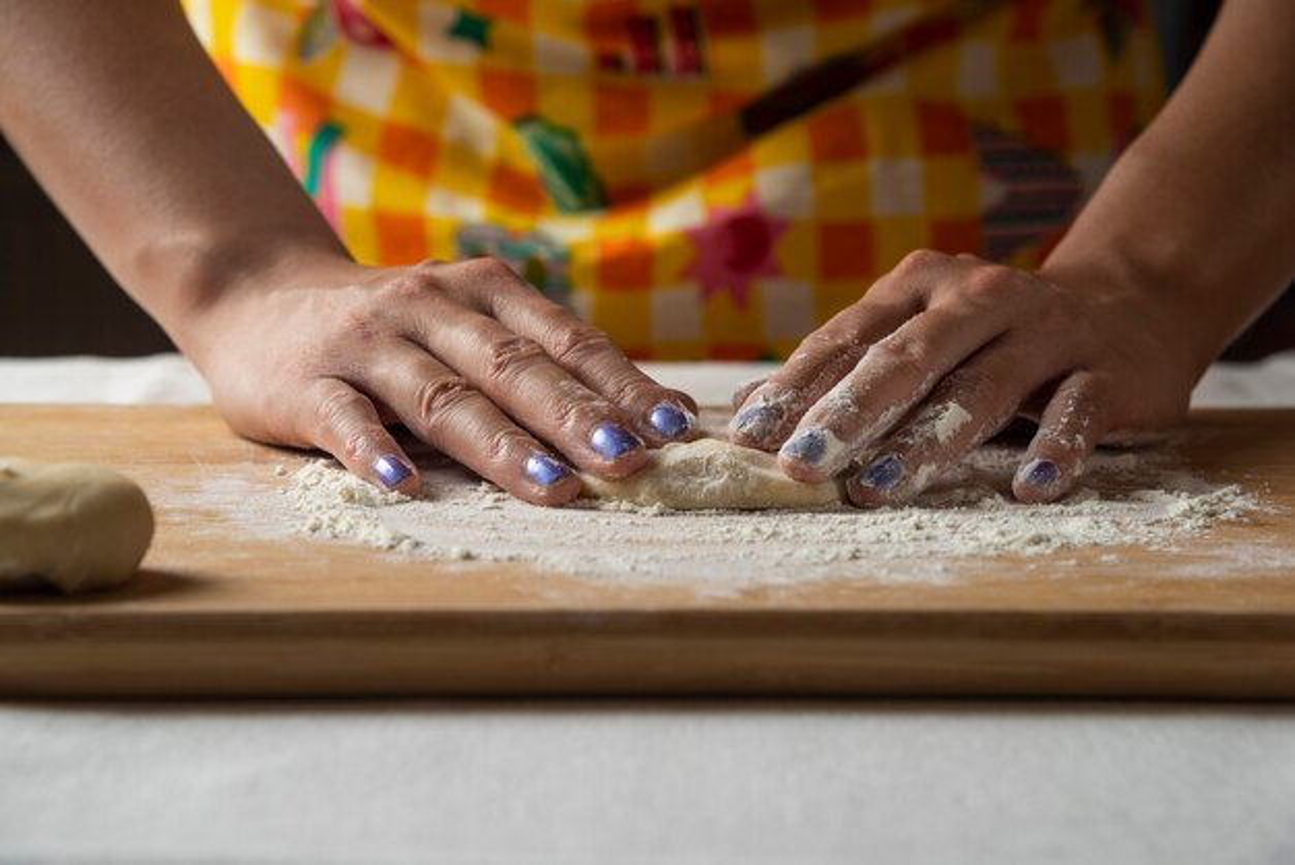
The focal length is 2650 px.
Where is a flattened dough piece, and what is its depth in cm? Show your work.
Pixel: (712, 481)
Edge pixels: (582, 476), (836, 487)
Span in pixels = √((836 − 582)² + (487 − 476)²) = 254 px
Real span ≈ 8.3 cm
Depth = focal length × real span / span in pixels = 2650 × 8.3 / 254 = 86.6 cm
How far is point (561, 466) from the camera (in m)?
0.869
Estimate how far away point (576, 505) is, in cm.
86.6
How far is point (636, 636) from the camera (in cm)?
73.7
